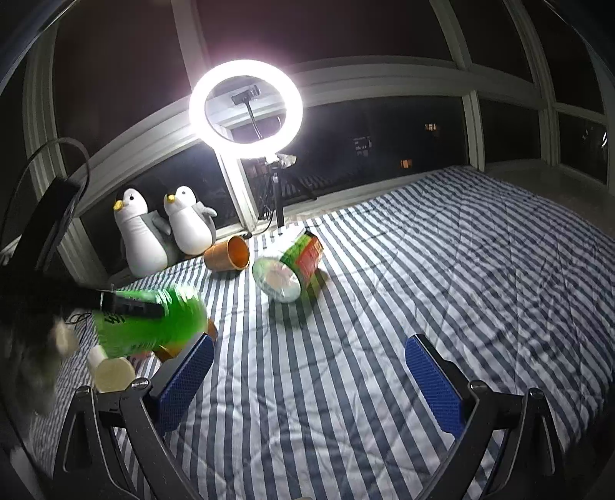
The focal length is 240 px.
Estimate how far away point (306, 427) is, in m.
0.190
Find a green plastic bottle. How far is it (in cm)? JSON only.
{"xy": [122, 335], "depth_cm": 13.8}
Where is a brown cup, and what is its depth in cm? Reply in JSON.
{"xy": [231, 254], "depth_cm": 48.4}
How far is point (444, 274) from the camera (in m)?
0.311
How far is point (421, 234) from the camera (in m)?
0.414
